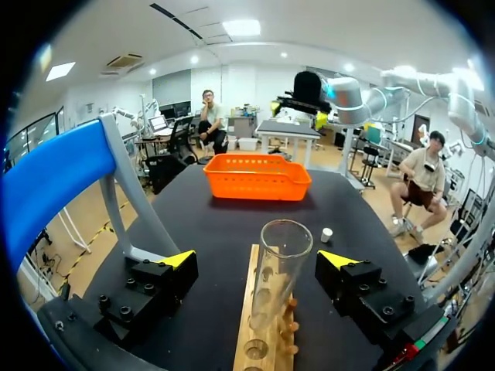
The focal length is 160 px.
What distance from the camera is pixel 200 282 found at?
0.238 m

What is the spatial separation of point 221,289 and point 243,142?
351.8 cm

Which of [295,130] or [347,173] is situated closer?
[295,130]

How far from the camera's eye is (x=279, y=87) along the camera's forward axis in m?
4.250

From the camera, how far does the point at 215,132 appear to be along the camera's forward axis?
7.651 feet

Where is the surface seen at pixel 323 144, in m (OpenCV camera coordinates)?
(2.166, -1.555, 4.724)

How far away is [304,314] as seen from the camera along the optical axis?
0.189 metres

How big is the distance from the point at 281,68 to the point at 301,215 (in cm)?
528.6

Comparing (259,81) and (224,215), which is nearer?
(224,215)

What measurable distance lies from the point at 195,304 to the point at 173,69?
589.5 cm

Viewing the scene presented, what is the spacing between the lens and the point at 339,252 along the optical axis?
0.972ft

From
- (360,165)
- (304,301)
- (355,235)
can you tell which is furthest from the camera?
(360,165)

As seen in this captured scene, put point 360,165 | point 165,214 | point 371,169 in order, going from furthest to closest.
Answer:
1. point 360,165
2. point 371,169
3. point 165,214

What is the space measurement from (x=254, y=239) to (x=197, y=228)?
0.134 m

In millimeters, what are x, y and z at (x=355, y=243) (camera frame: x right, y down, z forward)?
(228, 116, 312)

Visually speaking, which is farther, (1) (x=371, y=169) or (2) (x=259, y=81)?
(2) (x=259, y=81)

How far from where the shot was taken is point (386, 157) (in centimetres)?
340.7

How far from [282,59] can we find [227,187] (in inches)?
196.94

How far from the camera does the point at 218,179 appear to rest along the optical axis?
428mm

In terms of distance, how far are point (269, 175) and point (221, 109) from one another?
2.316 metres

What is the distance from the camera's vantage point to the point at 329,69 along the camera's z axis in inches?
143.79

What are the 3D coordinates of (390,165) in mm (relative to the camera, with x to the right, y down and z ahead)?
(2961, -616, 2640)

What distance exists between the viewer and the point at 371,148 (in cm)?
219.3
